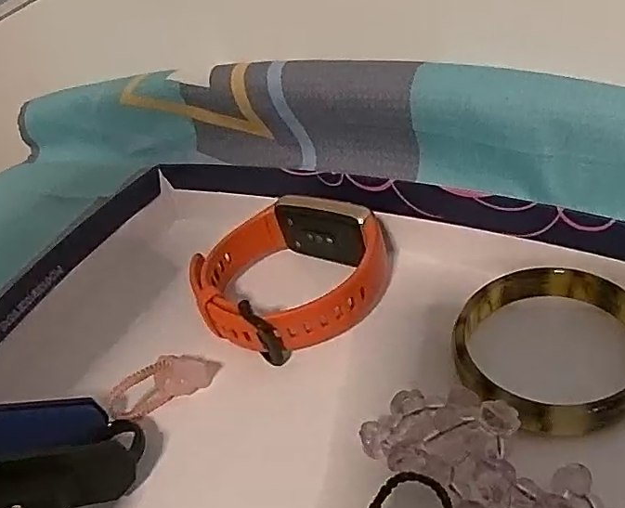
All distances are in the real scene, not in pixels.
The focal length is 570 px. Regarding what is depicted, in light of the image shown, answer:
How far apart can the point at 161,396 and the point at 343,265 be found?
80 millimetres

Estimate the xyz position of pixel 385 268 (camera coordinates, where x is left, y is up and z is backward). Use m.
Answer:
(-0.025, -0.005, -0.197)

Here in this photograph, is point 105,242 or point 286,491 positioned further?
point 105,242

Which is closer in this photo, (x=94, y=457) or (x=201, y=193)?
(x=94, y=457)

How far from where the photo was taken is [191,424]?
0.552 ft

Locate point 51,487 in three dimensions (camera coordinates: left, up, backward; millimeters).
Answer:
(71, -55, -129)

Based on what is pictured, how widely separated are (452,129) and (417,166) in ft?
0.10

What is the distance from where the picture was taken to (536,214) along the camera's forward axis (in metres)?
0.17

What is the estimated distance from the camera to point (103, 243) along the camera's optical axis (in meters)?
0.25

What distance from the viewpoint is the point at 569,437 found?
5.11 inches

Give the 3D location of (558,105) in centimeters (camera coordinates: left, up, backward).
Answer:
(-9.9, 6.8, -22.1)

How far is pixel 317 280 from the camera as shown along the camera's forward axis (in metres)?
0.21

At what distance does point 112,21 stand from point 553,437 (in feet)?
1.37

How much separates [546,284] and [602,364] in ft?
0.12

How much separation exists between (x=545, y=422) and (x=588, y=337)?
0.04 m

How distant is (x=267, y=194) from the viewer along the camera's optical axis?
0.24 metres

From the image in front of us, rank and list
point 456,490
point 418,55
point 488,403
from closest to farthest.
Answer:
point 456,490 < point 488,403 < point 418,55

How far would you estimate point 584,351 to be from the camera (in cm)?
15.3

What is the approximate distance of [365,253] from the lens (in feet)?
0.60

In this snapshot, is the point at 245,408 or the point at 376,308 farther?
the point at 376,308

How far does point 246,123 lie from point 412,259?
179mm

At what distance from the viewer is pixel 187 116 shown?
1.219 ft

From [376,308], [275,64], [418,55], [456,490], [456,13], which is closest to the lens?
[456,490]
